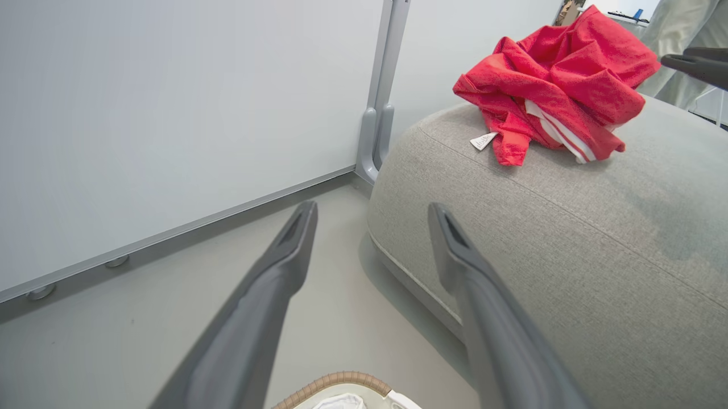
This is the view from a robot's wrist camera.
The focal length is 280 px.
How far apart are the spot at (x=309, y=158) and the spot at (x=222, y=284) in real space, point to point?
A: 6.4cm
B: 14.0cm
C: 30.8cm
C
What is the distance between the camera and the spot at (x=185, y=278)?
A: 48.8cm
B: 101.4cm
A
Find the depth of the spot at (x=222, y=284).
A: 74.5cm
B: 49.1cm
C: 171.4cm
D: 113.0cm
B
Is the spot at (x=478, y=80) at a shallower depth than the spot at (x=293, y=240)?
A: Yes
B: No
B
